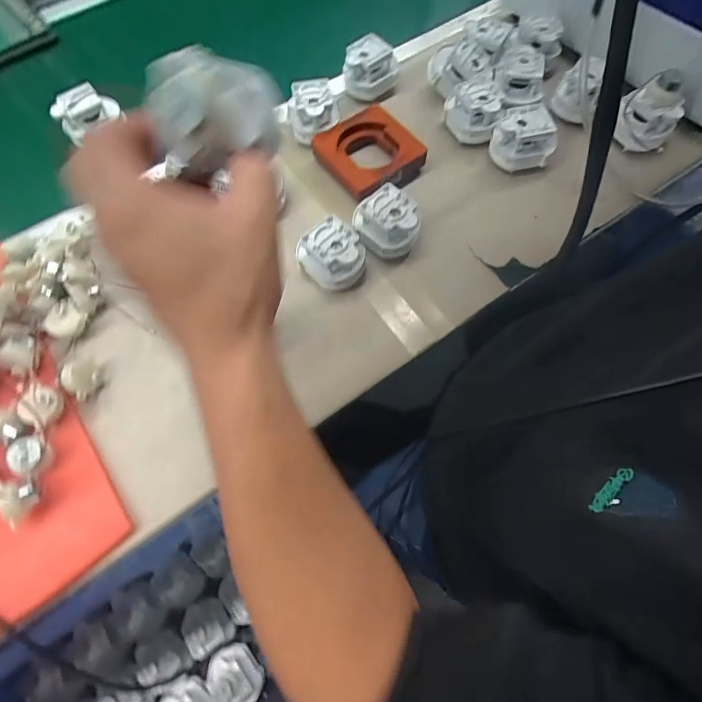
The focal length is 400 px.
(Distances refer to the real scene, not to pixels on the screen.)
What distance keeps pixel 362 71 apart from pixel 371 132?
0.088 m

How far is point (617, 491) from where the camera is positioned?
186 mm

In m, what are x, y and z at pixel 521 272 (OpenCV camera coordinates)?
(0.176, -0.082, 0.417)

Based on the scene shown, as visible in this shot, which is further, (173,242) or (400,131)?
(400,131)

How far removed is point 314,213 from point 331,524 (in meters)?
0.352

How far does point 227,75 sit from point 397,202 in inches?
8.90

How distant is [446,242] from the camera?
0.453 meters

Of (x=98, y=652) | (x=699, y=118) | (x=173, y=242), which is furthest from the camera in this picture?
(x=98, y=652)

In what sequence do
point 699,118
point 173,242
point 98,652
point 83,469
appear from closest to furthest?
1. point 173,242
2. point 83,469
3. point 699,118
4. point 98,652

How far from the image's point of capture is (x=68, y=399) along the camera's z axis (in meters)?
0.375

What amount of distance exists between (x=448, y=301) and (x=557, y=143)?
0.723 feet

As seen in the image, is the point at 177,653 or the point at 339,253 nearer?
the point at 339,253

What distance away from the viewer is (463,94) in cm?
46.2

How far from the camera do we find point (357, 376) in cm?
40.7

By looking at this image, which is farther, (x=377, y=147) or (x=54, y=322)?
(x=377, y=147)

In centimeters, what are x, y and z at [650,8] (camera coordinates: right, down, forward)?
(27.4, -31.4, 37.0)

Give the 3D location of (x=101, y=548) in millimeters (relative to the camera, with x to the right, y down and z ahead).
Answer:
(-205, 163, 332)

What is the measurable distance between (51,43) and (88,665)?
2.872ft

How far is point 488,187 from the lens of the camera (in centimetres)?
46.8

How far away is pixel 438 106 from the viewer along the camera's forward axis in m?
0.489

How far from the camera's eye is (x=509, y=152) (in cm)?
45.7

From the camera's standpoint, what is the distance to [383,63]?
1.598 feet

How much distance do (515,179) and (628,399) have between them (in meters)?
0.354
